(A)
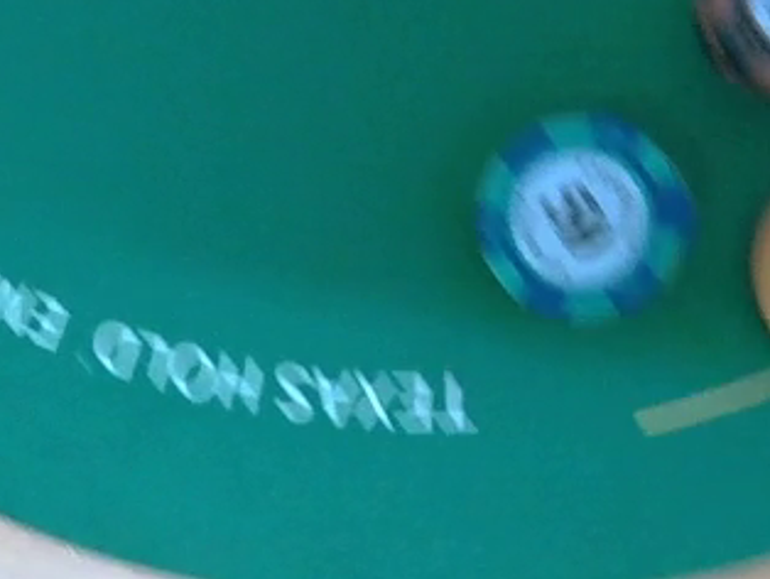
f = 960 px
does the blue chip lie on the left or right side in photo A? Right
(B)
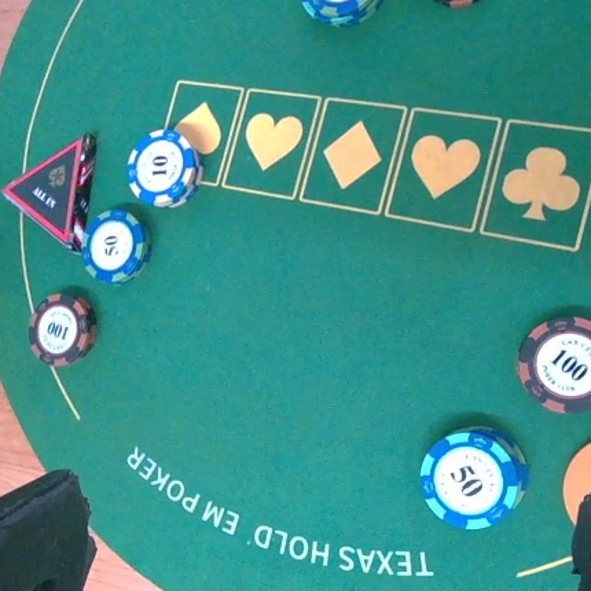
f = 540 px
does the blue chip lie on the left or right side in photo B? Right
